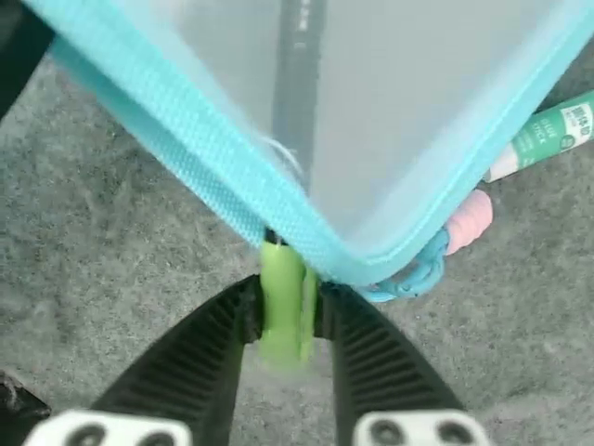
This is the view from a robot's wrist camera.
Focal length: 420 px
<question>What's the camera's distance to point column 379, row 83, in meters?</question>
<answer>Looks like 0.252 m.</answer>
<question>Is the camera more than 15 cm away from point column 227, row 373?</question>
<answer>No</answer>
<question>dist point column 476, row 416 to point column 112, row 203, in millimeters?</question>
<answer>Just about 231 mm.</answer>
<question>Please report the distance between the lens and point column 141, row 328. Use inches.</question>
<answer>8.7 in from the camera.</answer>
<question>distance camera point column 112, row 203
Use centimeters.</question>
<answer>I'd estimate 19.8 cm.</answer>
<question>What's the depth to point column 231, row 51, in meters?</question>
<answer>That's 0.237 m.</answer>
